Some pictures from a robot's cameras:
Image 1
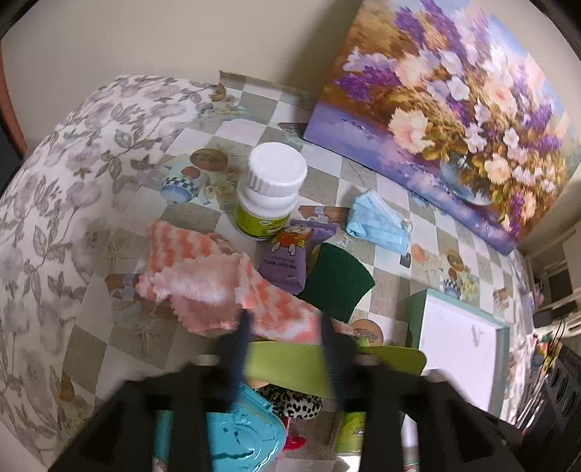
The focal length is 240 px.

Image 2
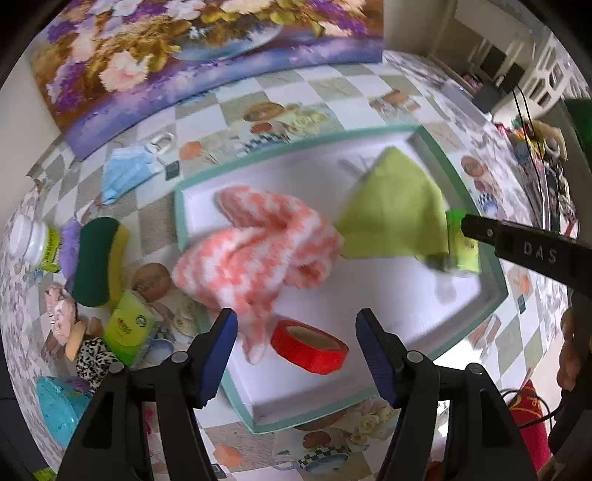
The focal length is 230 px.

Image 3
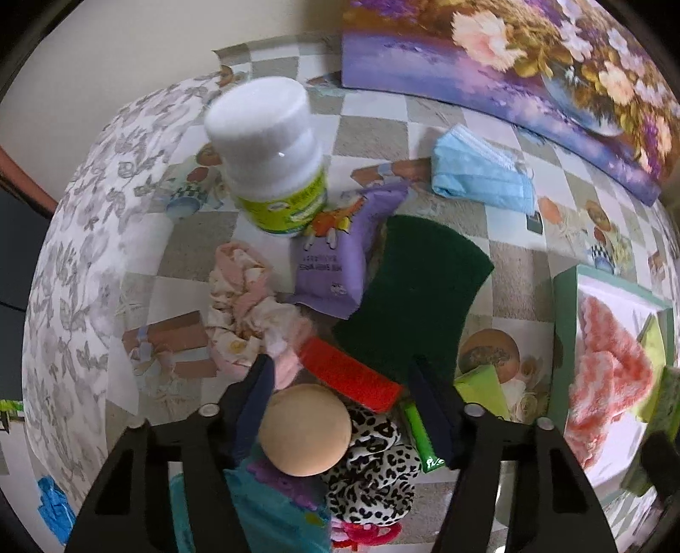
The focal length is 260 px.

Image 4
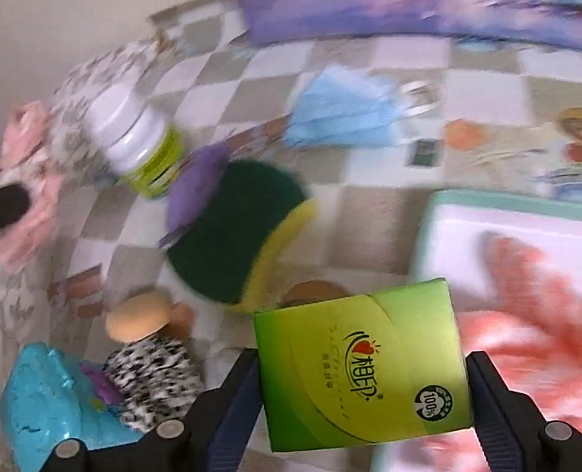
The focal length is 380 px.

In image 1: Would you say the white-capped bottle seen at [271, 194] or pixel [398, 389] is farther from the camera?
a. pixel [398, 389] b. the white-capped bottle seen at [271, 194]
b
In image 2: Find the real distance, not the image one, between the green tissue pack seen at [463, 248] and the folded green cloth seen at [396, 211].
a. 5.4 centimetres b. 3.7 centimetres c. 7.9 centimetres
c
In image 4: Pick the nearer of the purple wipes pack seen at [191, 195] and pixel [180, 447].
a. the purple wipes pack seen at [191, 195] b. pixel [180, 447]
b
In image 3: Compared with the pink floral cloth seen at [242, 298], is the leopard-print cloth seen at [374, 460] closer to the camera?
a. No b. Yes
b
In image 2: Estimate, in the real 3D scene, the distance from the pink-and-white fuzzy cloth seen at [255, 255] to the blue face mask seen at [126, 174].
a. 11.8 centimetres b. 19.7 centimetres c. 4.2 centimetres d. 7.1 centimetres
b
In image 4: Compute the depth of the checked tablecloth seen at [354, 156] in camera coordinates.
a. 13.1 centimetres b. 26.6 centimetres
b
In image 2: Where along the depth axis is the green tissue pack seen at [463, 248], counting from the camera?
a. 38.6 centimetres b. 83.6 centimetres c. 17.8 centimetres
c
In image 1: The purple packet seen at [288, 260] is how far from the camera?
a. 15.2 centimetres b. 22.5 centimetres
b
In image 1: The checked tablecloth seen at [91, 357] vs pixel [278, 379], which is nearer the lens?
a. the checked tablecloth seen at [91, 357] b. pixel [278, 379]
b
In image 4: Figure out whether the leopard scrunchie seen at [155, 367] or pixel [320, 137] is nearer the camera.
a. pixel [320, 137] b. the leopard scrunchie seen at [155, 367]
b
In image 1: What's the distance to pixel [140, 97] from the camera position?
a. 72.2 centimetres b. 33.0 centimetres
b
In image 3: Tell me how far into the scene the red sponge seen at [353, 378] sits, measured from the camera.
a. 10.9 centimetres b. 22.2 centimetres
a
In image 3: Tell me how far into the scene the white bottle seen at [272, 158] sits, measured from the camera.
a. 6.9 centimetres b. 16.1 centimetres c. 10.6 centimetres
c
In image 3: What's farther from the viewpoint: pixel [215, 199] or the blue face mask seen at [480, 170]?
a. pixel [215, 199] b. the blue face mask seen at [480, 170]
a
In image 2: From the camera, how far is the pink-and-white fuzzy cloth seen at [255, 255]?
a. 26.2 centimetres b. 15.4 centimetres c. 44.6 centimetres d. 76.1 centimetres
b
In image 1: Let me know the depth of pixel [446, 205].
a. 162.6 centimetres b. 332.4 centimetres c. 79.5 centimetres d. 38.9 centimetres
d
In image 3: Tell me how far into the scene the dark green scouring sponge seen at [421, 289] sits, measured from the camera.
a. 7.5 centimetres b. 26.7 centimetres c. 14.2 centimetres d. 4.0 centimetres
c
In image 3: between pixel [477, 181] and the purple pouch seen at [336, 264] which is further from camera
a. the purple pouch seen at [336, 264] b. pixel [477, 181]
b
